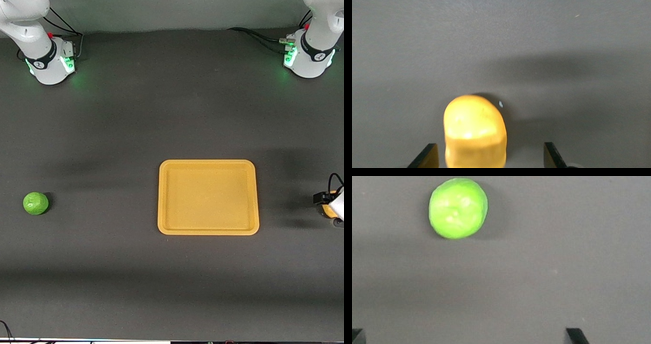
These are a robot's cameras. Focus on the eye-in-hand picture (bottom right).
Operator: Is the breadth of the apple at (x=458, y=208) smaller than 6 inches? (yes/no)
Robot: yes
